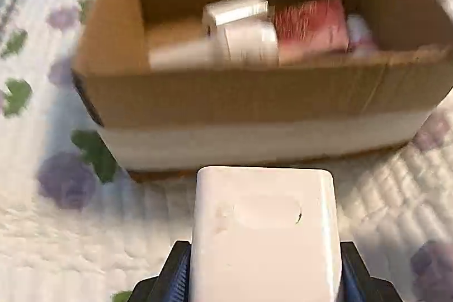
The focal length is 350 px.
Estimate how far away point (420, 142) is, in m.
0.253
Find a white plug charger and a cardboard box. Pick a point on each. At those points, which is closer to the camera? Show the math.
White plug charger: pixel (265, 237), depth ≈ 9.6 cm
Cardboard box: pixel (265, 109), depth ≈ 17.8 cm
Comparison: 9.6 < 17.8
Closer to the camera: white plug charger
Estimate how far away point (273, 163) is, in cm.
23.6
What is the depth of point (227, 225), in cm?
9.7
